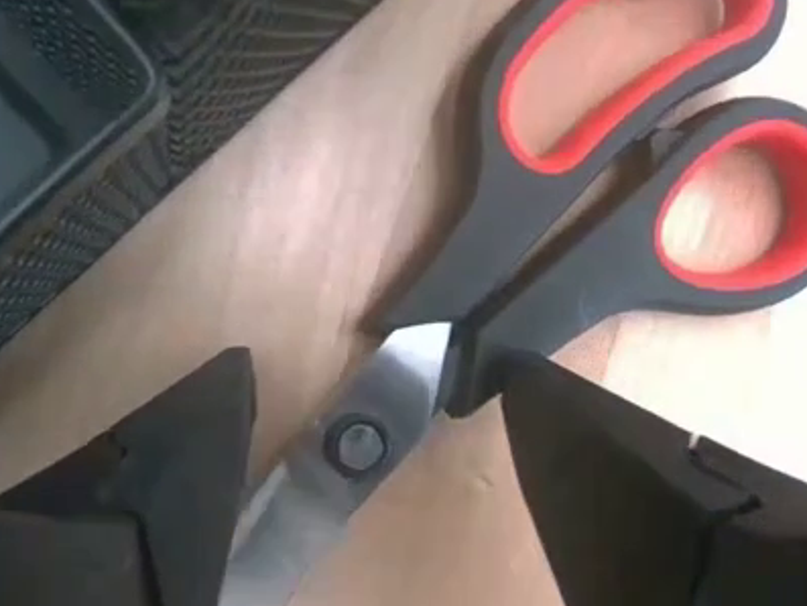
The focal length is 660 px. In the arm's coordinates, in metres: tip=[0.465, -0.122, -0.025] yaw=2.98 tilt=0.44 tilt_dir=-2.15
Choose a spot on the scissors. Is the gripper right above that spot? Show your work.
Scissors: pixel (433, 360)
Spot straight below the gripper: (377, 401)
Error right in the picture: about 0.007 m
Error up in the picture: about 0.008 m
Picture right, in the arm's axes = (cos(yaw), sin(yaw)) = (cos(2.98), sin(2.98)) = (-0.987, 0.161)
Picture up, in the arm's axes = (-sin(yaw), cos(yaw)) = (-0.161, -0.987)
Move = error right * picture right + error up * picture up = 0.007 * (-0.987, 0.161) + 0.008 * (-0.161, -0.987) = (-0.008, -0.007) m
Target = tip + move = (0.465, -0.122) + (-0.008, -0.007) = (0.457, -0.129) m
Distance to move = sqrt((-0.008)^2 + (-0.007)^2) = 0.011 m
Lined up (within 0.02 m)? 0.011 < 0.02, so yes
